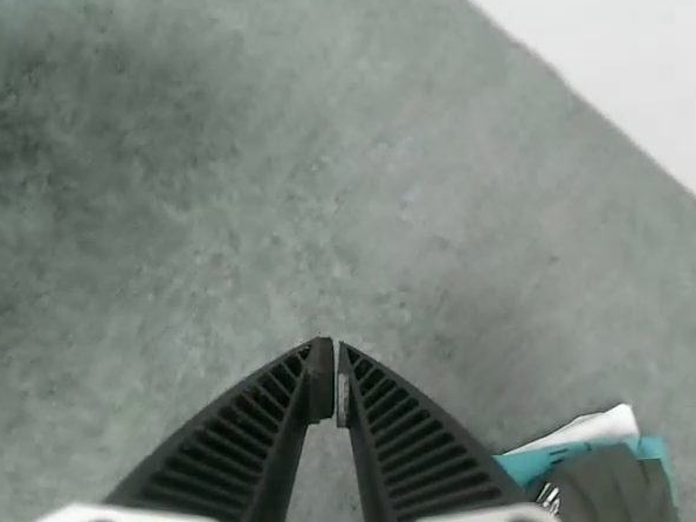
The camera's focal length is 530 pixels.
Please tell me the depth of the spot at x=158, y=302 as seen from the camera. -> 12.6 in.
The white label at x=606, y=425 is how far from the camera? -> 15.1 in.
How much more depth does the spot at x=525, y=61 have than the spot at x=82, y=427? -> 6.0 in.
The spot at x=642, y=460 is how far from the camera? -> 13.8 in.
